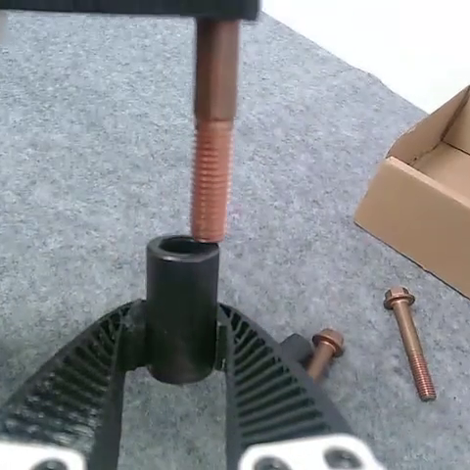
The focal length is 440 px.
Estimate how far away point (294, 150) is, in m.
0.423
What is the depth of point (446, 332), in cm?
30.7
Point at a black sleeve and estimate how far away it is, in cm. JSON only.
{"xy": [182, 304], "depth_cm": 11.5}
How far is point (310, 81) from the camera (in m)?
0.513
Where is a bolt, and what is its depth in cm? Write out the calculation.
Position in the image: (212, 147)
Endpoints: (211, 242), (218, 22)
Size in the image = √((218 - 211)² + (242 - 22)²) = 220 px
Actual size ≈ 5.6 cm
Depth = focal length · actual size / size in the image = 440 · 5.6 / 220 = 11.2 cm
